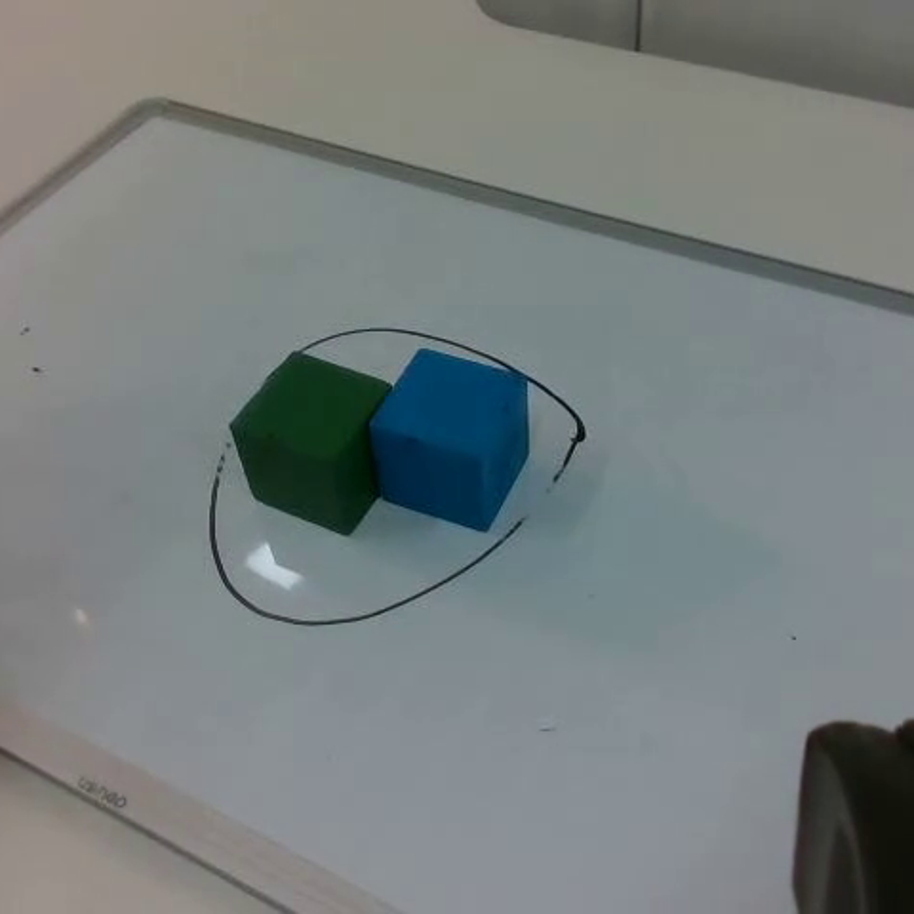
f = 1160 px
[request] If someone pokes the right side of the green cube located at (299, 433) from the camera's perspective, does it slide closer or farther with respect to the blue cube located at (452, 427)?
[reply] Farther.
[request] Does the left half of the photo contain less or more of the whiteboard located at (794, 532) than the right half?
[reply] Less.
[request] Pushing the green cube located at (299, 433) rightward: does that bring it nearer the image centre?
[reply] Yes.
